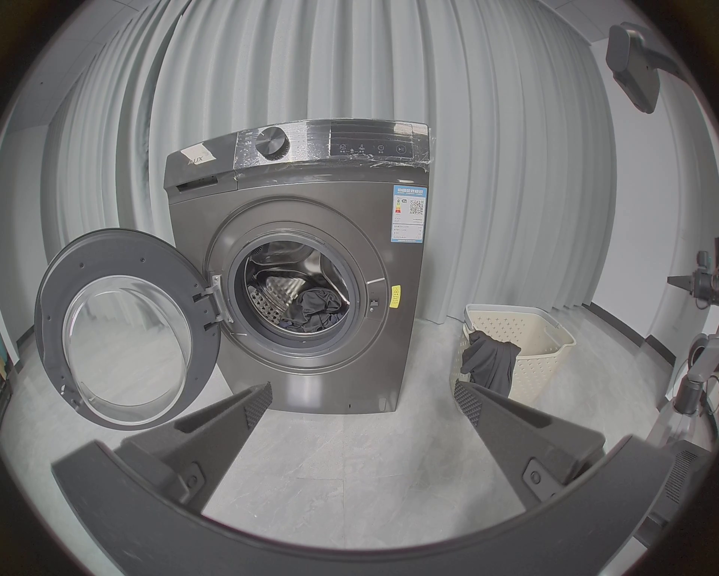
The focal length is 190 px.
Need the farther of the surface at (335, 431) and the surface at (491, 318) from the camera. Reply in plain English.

Depth comparison of the surface at (335, 431) and the surface at (491, 318): the farther is the surface at (491, 318).

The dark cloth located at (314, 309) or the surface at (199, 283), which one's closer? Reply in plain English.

When the surface at (199, 283) and the dark cloth located at (314, 309) are compared by distance to the camera, the closer is the surface at (199, 283).

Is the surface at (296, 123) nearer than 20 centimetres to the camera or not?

no

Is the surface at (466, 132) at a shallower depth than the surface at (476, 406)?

no

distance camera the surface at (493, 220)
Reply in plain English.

Relative to the camera, the surface at (493, 220) sits at a depth of 94.4 centimetres.

